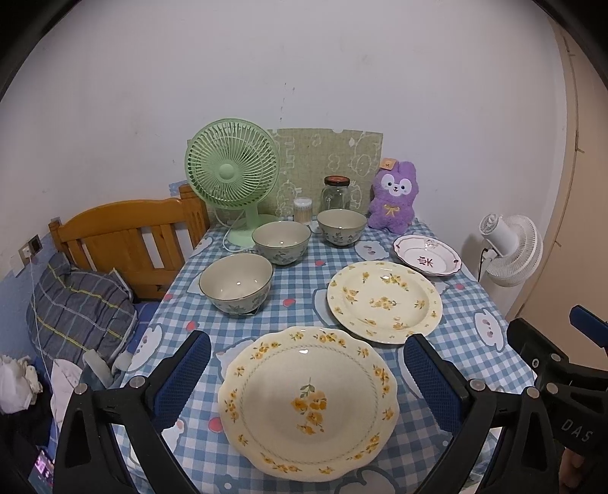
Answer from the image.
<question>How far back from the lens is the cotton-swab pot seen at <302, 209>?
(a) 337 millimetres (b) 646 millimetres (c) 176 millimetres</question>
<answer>b</answer>
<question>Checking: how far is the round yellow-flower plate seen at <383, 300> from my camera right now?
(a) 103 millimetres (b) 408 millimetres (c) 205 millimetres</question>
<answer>b</answer>
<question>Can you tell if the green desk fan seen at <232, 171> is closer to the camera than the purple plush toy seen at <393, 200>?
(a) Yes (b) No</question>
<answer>a</answer>
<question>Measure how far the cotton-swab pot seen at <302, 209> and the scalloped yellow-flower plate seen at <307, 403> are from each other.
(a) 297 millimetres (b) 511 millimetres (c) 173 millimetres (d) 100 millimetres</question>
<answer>b</answer>
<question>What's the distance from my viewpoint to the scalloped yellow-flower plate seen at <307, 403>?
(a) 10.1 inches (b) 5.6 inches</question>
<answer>a</answer>
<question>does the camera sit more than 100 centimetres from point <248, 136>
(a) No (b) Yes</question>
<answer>a</answer>
